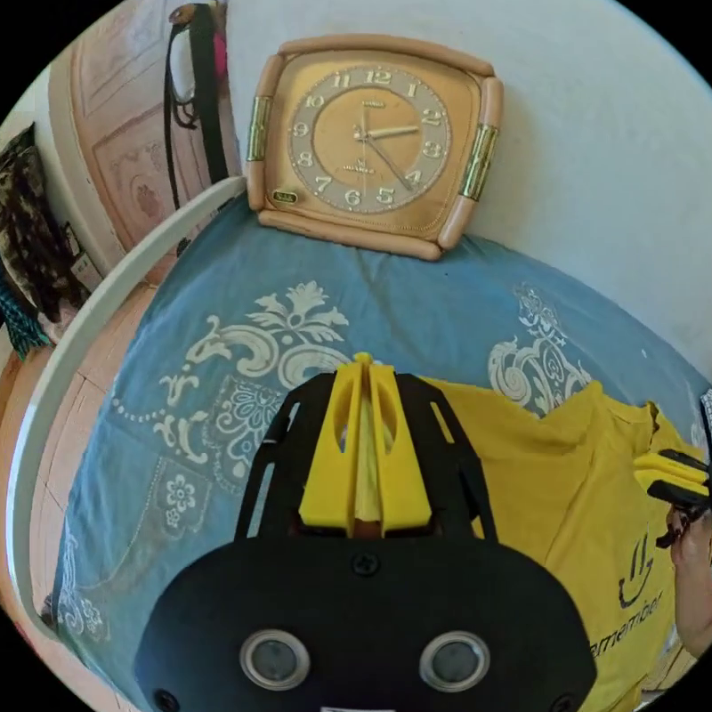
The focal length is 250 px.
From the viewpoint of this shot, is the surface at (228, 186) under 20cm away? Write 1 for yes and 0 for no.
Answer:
0
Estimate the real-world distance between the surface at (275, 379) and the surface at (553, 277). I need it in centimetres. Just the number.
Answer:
75.6
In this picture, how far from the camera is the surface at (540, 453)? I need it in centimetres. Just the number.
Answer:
28.3
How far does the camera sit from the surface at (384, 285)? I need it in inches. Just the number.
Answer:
17.6
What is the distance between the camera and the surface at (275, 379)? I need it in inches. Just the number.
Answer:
12.9
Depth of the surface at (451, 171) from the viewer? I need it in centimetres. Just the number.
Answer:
40.8
